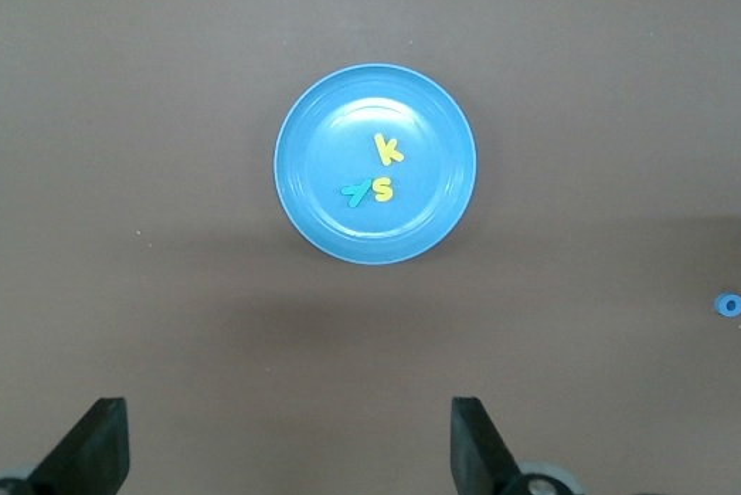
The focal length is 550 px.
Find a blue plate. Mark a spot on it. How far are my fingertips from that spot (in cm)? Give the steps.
Where the fingertips would meet: at (291, 409), depth ≈ 16.4 cm
Blue plate: at (376, 149), depth ≈ 55.3 cm
Ahead = object depth - fingertip depth = 55.3 - 16.4 = 38.9 cm
Right of the fingertips ≈ 6.1 cm
Down from the fingertips ≈ -11.5 cm
Total distance = √(ahead² + right² + down²) = √(38.9² + 6.1² + (-11.5)²) = 41.0 cm
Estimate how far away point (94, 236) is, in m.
0.58
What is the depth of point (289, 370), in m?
0.59
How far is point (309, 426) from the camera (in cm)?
60.3
